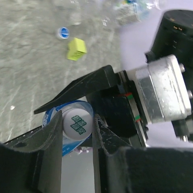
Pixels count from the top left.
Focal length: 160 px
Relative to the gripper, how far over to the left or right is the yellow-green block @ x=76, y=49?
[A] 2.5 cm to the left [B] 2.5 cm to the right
[A]
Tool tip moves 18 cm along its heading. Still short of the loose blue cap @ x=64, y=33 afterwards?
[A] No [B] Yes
[B]
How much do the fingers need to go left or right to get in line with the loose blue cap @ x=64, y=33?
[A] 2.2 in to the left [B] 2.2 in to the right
[A]
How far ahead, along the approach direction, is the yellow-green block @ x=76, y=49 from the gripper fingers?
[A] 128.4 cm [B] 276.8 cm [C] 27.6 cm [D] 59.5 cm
[C]
